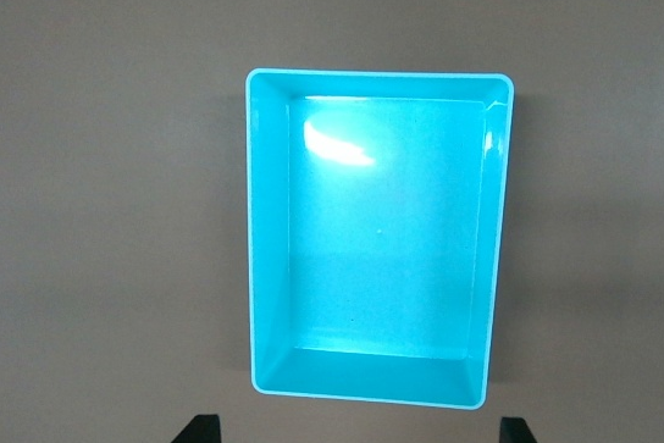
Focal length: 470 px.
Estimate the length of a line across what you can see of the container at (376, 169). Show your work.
True span ~ 32.1 cm
Edges: (370, 400), (380, 73)
Span in the image = sqrt((380 - 370)**2 + (400 - 73)**2) = 327 px
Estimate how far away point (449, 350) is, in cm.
57.4
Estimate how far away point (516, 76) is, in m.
0.502
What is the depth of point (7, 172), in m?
0.567
